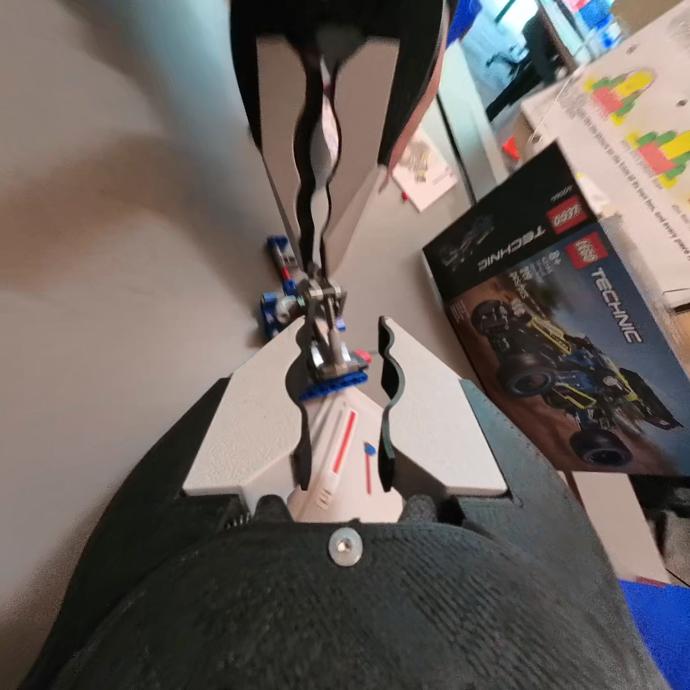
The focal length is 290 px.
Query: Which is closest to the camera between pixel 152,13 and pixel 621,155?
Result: Pixel 152,13
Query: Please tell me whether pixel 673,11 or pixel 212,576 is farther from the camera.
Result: Pixel 673,11
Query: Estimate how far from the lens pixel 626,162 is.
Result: 292 mm
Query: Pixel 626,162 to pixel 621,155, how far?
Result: 10 mm
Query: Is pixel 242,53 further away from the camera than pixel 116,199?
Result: No
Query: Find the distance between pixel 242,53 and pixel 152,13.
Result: 199 mm
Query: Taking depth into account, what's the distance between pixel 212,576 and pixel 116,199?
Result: 216 mm
